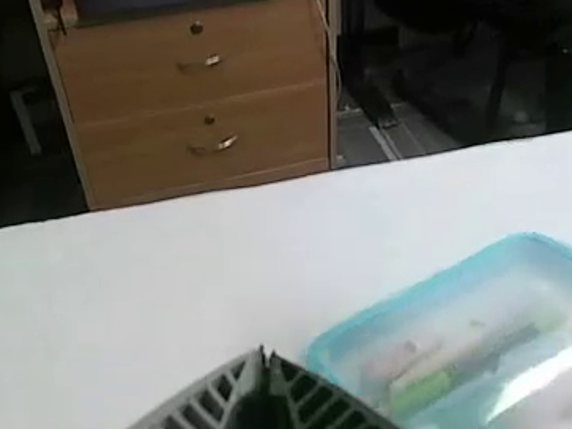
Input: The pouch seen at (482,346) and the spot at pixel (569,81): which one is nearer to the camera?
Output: The pouch seen at (482,346)
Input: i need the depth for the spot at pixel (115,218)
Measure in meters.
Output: Approximately 0.63 m
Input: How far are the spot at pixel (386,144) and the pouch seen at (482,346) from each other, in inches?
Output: Approximately 70 in
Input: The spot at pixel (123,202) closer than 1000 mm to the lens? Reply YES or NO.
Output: NO
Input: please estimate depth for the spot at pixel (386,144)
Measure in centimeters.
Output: Approximately 222 cm
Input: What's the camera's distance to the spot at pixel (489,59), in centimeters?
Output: Approximately 252 cm
